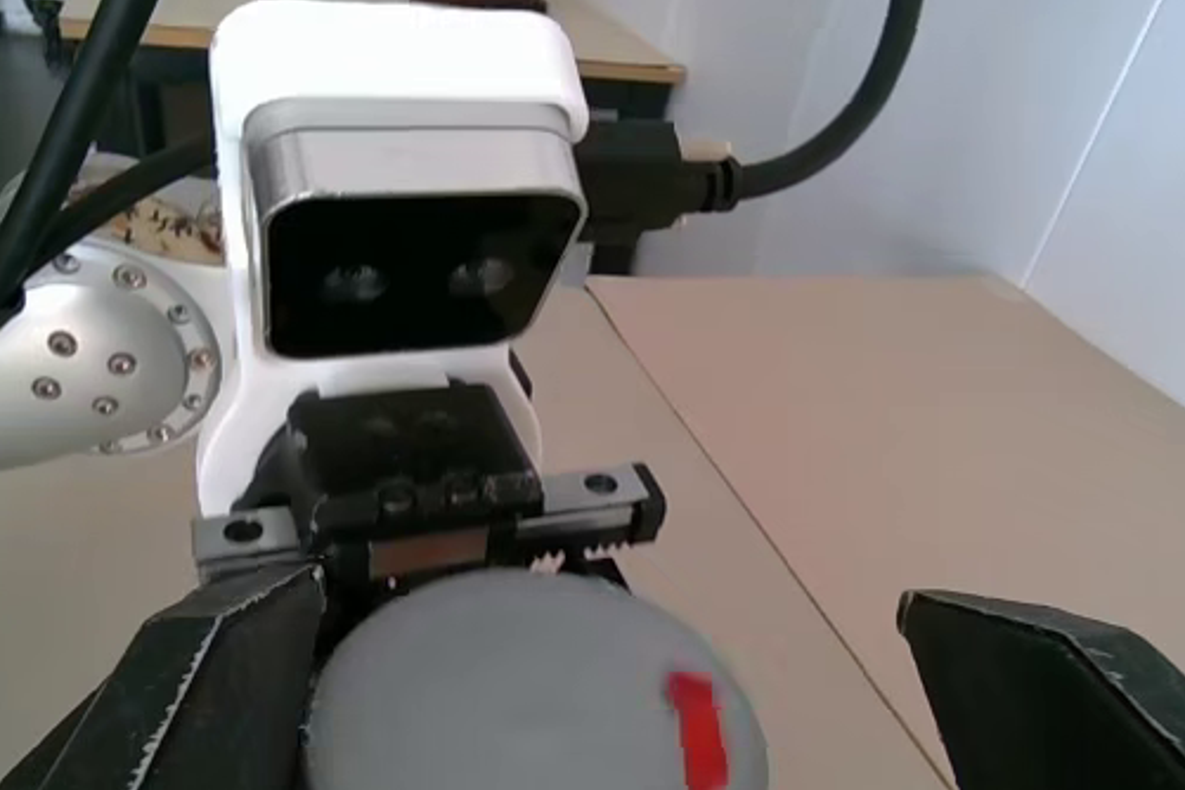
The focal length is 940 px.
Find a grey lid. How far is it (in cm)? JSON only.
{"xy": [500, 781], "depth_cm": 8.8}
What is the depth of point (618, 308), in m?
0.66
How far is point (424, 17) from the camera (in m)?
0.11
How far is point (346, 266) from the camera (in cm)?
11.8
